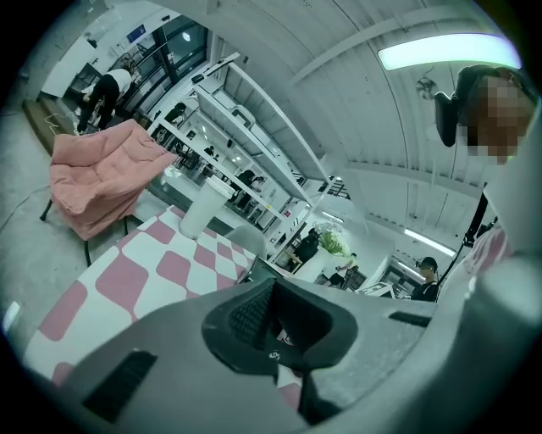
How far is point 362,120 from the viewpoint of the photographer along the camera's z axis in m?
1.434

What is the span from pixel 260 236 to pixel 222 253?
2.048 feet

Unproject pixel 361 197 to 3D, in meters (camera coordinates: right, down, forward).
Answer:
(2.390, -0.452, 3.015)

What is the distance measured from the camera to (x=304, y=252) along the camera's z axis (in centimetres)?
233.2

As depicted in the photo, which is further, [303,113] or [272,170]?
[303,113]

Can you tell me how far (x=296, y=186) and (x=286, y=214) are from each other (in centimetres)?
49.5

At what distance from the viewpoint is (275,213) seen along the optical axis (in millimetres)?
1512

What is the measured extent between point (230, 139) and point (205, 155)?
67.8 centimetres

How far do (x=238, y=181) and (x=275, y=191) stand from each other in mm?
3679

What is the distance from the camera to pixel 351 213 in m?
4.000

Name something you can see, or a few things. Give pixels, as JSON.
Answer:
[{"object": "pink cloth", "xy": [96, 178]}]

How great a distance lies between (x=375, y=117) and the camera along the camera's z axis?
1.221 metres

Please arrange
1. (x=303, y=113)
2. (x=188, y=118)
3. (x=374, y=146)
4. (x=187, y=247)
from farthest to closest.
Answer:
1. (x=303, y=113)
2. (x=374, y=146)
3. (x=188, y=118)
4. (x=187, y=247)

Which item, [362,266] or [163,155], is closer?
[163,155]

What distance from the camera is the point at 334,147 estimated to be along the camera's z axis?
2192 millimetres

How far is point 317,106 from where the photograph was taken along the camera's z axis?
1.725 meters

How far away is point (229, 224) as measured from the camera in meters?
1.346

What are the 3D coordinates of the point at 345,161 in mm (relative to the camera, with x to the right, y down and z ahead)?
(1538, -1124, 2369)
